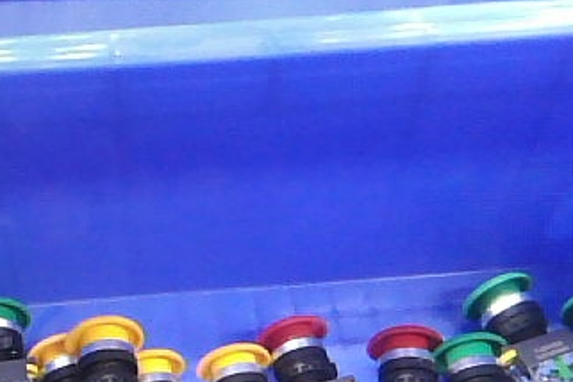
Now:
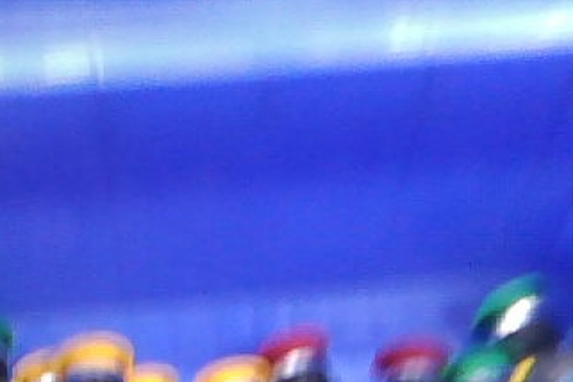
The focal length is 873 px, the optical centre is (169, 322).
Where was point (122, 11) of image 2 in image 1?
[133, 13]
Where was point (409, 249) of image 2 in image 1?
[405, 238]
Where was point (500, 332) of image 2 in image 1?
[490, 318]
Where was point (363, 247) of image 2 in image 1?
[361, 236]
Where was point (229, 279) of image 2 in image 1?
[234, 264]
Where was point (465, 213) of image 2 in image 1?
[458, 204]
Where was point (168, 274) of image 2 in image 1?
[177, 258]
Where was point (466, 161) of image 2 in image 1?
[460, 154]
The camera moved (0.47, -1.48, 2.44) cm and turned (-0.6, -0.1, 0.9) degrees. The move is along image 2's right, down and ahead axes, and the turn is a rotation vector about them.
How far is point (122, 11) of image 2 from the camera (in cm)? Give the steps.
In image 1: (133, 13)
Lens distortion: small
Without the rotation = (133, 13) rotated by (0.6, 0.1, -0.9) degrees = (129, 3)
Disparity in y = 3 − 11 = -8 px, too small to triangulate
Depth by eye ≈ 66.7 cm
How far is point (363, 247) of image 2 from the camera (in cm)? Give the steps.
In image 1: (361, 236)
Lens distortion: small
Without the rotation = (361, 236) rotated by (0.6, 0.1, -0.9) degrees = (361, 224)
Disparity in y = 224 − 247 = -23 px
Pixels from centre = 224 − 322 = -98 px
Depth = (focal length × move down − pixels from centre × move ahead) ÷ disparity = (873 × (-1.48) − (-98) × 2.44) ÷ (-23) = (-1292.04 − (-239.12)) ÷ (-23) = -1052.92 ÷ (-23) = 45.8 cm
